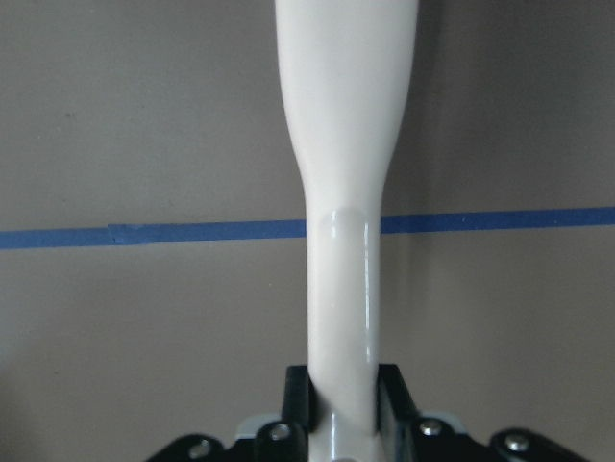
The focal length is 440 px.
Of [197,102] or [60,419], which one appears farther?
[60,419]

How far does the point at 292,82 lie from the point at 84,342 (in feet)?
0.622

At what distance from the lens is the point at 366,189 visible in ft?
0.460

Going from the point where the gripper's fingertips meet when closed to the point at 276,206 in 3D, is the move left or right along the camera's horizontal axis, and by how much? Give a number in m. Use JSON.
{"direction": "left", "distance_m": 0.028}

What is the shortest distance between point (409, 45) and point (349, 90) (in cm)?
2.6

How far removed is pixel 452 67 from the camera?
18.5 centimetres

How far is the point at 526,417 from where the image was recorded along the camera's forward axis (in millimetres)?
280

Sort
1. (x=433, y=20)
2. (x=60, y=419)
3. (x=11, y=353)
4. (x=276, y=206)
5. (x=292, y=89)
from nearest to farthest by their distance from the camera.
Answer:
(x=292, y=89) → (x=433, y=20) → (x=276, y=206) → (x=11, y=353) → (x=60, y=419)

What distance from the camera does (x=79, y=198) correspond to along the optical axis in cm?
20.4

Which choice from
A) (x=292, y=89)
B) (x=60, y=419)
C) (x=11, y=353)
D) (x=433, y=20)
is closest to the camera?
(x=292, y=89)

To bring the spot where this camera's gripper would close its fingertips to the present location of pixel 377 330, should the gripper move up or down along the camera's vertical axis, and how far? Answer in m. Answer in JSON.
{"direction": "up", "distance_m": 0.026}

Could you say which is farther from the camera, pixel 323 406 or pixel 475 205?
pixel 475 205

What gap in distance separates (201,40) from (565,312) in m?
0.231

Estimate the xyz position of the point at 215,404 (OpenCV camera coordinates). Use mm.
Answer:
(-58, 106, 266)

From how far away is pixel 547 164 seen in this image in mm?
206

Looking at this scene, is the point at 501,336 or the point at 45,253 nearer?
the point at 45,253

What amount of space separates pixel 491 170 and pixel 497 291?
6.9cm

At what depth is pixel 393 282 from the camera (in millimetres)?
232

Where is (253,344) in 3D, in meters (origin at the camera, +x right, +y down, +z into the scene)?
(-0.033, 0.064, 0.246)

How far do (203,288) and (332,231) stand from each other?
112 millimetres

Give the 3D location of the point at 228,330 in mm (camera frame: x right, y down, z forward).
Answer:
(-46, 56, 242)

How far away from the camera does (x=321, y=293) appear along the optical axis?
0.475ft

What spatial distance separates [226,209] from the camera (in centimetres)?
21.0

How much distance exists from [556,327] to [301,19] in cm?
21.9

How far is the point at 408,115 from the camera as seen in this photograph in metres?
0.193

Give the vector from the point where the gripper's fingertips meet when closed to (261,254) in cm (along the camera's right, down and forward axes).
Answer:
(-3.6, -4.7, 6.1)

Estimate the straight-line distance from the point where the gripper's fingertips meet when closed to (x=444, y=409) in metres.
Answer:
0.145
